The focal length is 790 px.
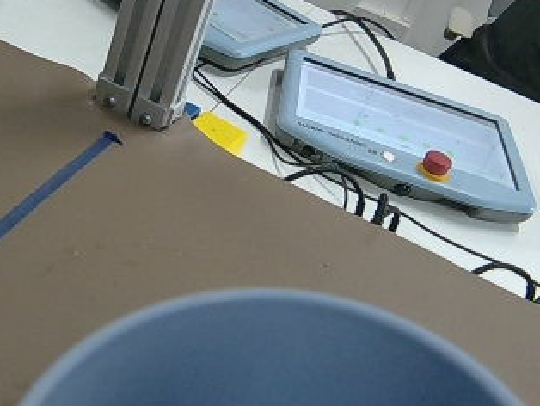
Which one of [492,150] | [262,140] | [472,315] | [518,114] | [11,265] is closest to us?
[11,265]

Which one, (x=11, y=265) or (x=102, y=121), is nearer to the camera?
(x=11, y=265)

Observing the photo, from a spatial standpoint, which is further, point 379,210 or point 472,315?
point 379,210

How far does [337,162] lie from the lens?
85.6 centimetres

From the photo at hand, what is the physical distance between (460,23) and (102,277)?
61.16 inches

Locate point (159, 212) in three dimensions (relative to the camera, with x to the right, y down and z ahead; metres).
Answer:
(-0.076, 0.007, 0.543)

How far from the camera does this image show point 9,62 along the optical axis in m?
0.63

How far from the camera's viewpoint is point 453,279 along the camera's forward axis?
604 millimetres

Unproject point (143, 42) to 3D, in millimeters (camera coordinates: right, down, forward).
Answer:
(-93, -119, 577)

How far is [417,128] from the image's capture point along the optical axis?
37.85 inches

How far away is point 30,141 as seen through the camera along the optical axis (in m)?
0.55

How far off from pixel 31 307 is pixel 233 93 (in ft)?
1.77

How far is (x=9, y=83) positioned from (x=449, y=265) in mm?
364

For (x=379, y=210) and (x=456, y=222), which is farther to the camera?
(x=456, y=222)

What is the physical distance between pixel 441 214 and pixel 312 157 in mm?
150

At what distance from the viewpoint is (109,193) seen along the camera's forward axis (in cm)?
54.0

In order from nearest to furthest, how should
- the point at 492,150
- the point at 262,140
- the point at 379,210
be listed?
the point at 379,210, the point at 262,140, the point at 492,150

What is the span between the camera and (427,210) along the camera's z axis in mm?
872

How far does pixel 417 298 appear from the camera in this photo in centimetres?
57.2

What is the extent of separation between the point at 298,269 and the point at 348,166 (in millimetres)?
324

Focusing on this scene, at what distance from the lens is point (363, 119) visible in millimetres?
931

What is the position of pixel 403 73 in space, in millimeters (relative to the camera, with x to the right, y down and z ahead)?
(191, -188, 1166)

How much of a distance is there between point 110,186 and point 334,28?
0.72 meters
